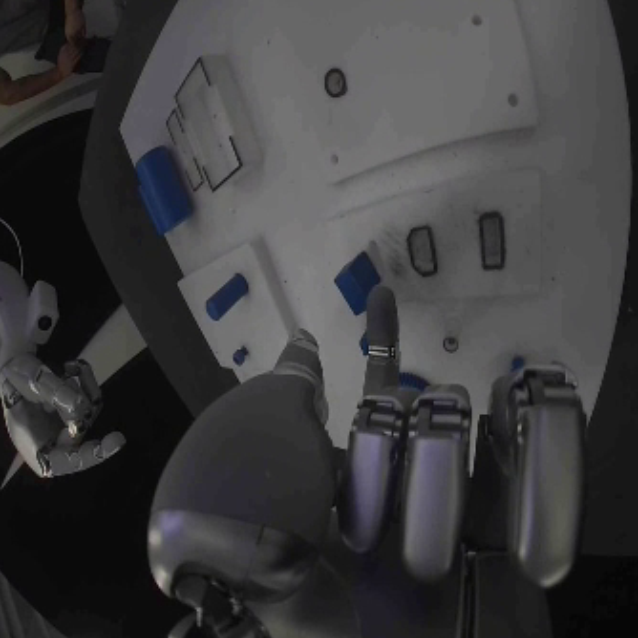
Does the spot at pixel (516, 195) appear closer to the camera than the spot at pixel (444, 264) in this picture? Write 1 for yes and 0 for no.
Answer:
1
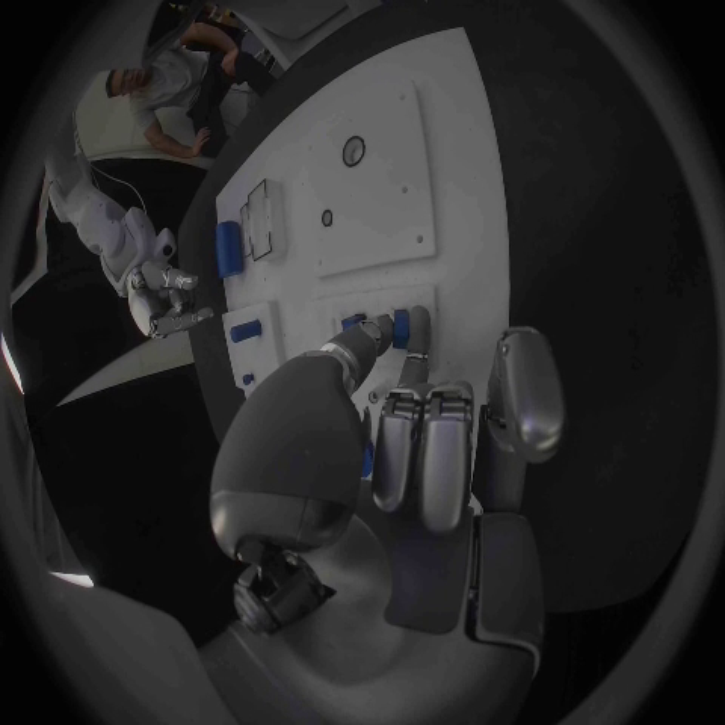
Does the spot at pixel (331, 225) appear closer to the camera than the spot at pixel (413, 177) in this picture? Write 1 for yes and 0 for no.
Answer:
0
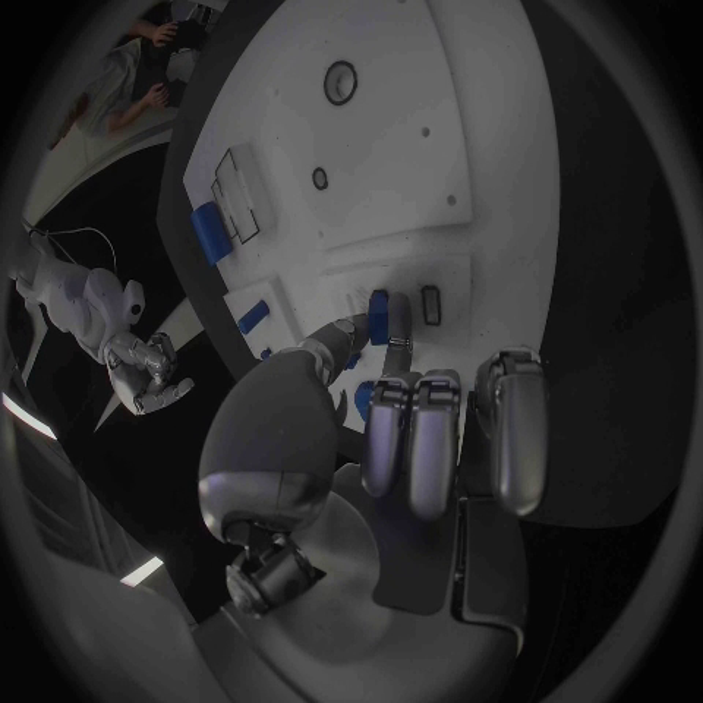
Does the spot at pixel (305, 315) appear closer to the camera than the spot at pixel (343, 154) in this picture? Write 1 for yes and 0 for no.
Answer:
0
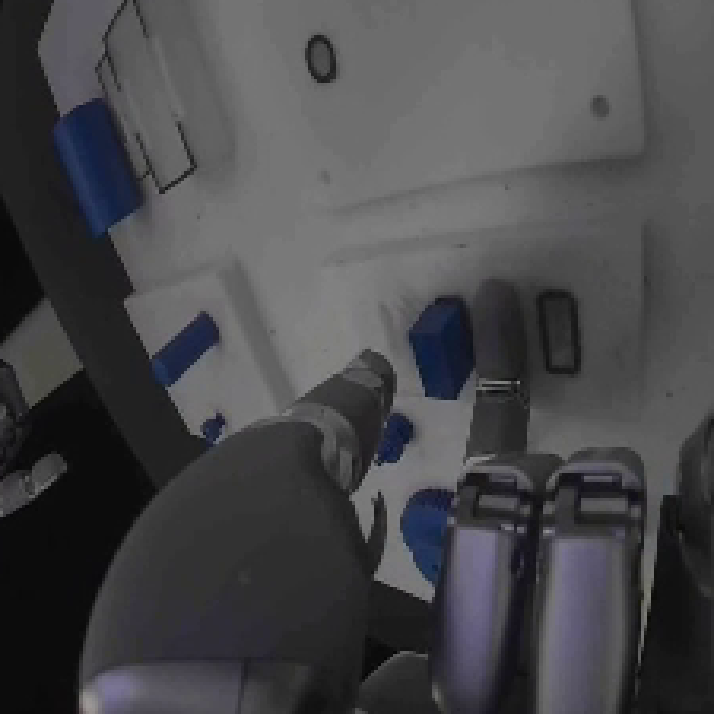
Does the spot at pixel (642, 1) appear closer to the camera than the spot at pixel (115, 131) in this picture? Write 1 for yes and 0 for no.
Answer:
1
